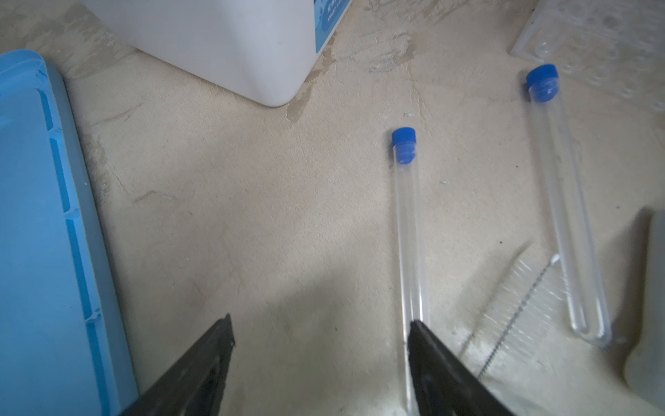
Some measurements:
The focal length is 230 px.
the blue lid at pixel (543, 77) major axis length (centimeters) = 2.3
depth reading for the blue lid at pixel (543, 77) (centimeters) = 15.7
